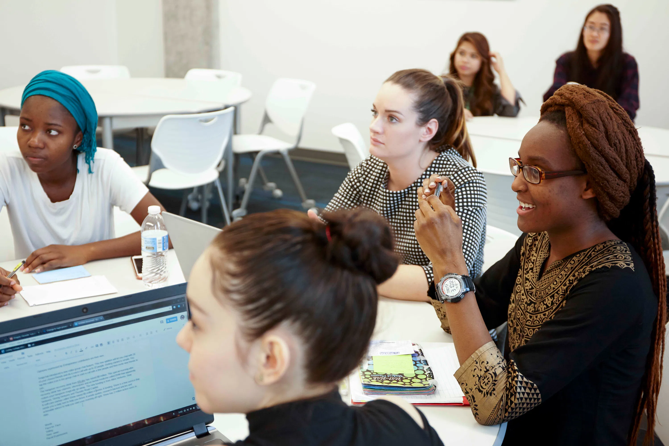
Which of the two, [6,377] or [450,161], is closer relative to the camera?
[6,377]

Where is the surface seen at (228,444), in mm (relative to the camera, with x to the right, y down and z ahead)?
(-123, 258, 652)

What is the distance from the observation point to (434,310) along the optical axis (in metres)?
1.46

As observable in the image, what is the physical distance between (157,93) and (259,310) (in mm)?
3760

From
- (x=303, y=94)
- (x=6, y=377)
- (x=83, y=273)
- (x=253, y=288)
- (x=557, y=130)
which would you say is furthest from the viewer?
(x=303, y=94)

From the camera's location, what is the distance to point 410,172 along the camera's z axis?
1.82 meters

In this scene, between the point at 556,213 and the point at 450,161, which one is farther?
the point at 450,161

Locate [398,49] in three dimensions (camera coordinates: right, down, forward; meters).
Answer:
(0.61, -1.65, 5.34)

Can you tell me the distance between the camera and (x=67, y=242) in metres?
1.84

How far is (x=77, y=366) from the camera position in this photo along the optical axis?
82 cm

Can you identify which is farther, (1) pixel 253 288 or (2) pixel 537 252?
(2) pixel 537 252

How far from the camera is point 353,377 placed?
1.15 m

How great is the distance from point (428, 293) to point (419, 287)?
145 mm

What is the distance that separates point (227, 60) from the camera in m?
6.05

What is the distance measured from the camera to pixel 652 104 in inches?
188

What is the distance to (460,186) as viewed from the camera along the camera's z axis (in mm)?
1686

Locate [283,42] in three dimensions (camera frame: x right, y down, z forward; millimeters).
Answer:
(-524, -1853, 5770)

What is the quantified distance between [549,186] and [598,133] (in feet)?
0.44

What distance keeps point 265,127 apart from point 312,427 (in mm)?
5643

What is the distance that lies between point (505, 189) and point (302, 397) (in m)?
1.80

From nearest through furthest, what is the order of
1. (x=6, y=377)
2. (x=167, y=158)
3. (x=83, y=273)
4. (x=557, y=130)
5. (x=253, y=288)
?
(x=253, y=288) < (x=6, y=377) < (x=557, y=130) < (x=83, y=273) < (x=167, y=158)

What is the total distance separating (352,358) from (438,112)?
4.32 feet

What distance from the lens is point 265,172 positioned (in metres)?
5.50
